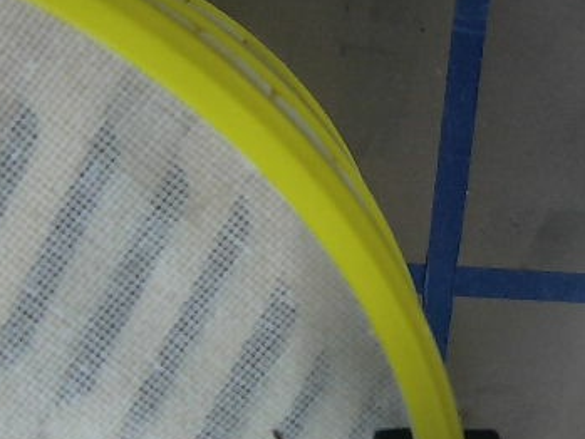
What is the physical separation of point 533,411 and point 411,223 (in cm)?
7.8

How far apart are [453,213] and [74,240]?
0.121 meters

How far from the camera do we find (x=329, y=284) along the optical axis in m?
0.155

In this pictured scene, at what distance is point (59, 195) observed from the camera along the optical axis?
0.152 m

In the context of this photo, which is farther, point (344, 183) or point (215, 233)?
point (215, 233)

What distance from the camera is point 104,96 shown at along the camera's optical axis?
14.4cm

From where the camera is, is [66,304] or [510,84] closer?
[66,304]

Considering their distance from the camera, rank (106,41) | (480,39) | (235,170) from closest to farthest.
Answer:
(106,41)
(235,170)
(480,39)

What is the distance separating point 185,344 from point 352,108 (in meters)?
0.096

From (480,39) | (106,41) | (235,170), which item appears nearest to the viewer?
(106,41)

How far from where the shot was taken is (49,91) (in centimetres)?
14.4

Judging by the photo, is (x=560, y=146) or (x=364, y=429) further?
(x=560, y=146)

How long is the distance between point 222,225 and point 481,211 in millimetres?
109

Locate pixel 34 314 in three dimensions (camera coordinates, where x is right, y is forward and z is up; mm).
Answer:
(-50, 160, -18)

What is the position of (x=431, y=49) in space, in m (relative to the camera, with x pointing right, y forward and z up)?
(0.041, 0.223, 0.050)

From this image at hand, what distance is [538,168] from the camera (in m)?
0.232

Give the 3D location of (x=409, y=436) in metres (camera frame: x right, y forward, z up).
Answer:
(0.023, 0.155, -0.043)

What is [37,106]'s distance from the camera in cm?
14.5

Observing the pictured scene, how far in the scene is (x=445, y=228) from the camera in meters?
0.237

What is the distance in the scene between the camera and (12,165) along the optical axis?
0.492 ft

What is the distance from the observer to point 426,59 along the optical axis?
223 mm

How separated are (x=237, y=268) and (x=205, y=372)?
0.024m

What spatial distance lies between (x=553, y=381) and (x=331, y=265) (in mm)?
132
